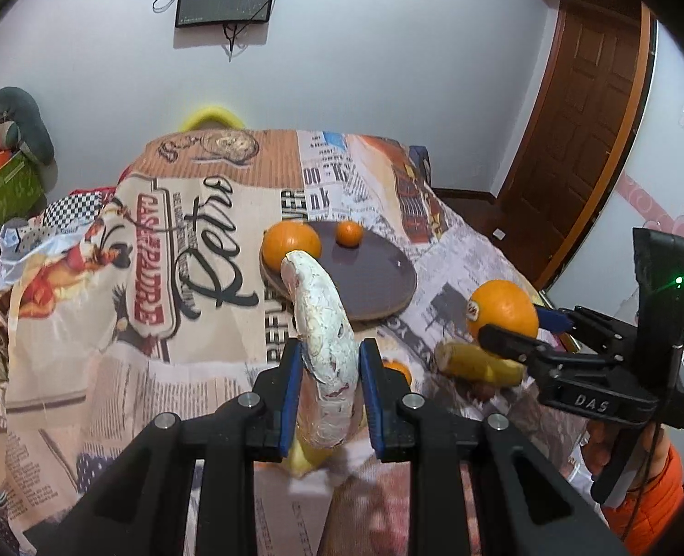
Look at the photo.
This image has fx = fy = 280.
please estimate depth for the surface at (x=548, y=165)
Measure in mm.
1486 mm

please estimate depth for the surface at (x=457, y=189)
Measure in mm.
1967 mm

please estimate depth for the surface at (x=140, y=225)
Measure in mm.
329 mm

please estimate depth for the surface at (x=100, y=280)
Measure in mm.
231 mm

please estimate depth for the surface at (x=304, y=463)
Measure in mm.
163 mm

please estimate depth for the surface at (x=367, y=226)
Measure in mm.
439 mm

